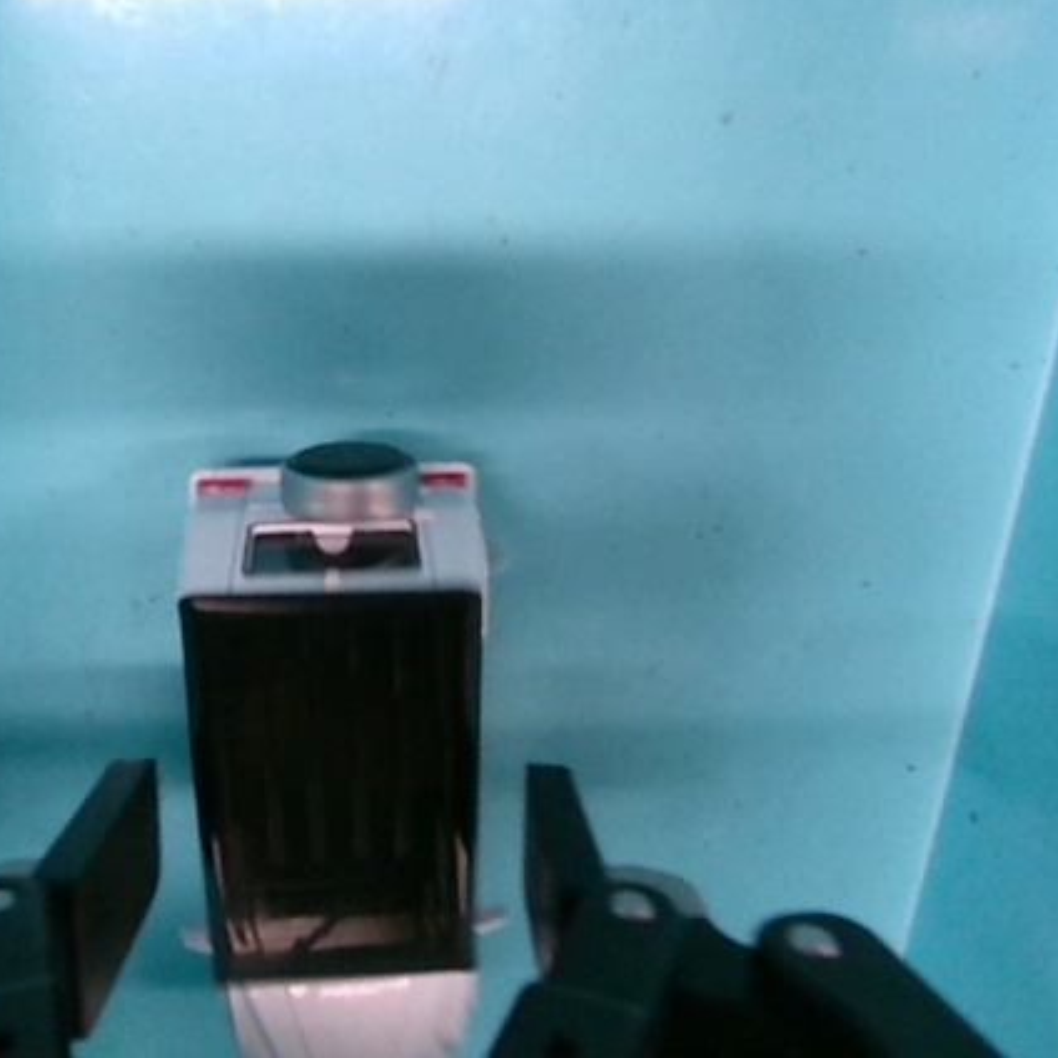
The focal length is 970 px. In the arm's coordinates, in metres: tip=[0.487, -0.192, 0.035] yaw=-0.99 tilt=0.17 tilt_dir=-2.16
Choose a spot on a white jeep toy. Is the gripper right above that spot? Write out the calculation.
White jeep toy: at (330, 712)
Going straight down, the gripper lands at: (346, 814)
Offset right in the image ~ -0.001 m
Offset up in the image ~ 0.026 m
Image right, in the arm's axes = (cos(yaw), sin(yaw)) = (cos(-0.99), sin(-0.99)) = (0.549, -0.836)
Image up, in the arm's axes = (-sin(yaw), cos(yaw)) = (0.836, 0.549)
Move = offset right * image right + offset up * image up = -0.001 * (0.549, -0.836) + 0.026 * (0.836, 0.549) = (0.021, 0.015) m
New position = tip + move = (0.487, -0.192) + (0.021, 0.015) = (0.508, -0.177) m
Distance to move = sqrt(0.021**2 + 0.015**2) = 0.026 m
Lined up (within 0.02 m)? 0.026 >= 0.02, so no
